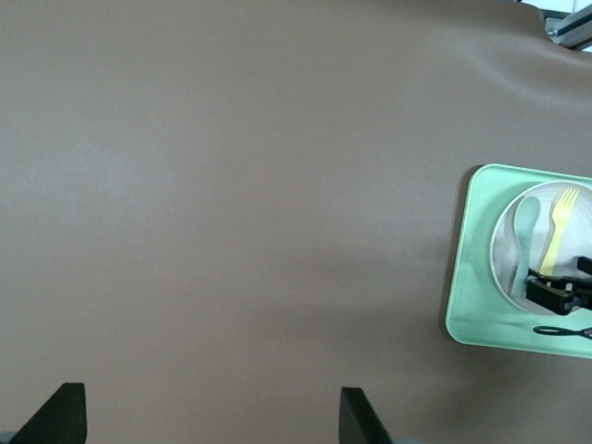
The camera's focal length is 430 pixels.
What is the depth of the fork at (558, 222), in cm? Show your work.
True size ~ 13.1 cm
Opposite edges: (542, 274), (570, 187)
Size in the image = sqrt((570 - 542)**2 + (274 - 187)**2) = 91 px
Depth = focal length * true size / size in the image = 430 * 13.1 / 91 = 61.9 cm
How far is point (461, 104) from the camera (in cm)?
61.7
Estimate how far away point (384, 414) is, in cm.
64.7
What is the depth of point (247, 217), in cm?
61.2
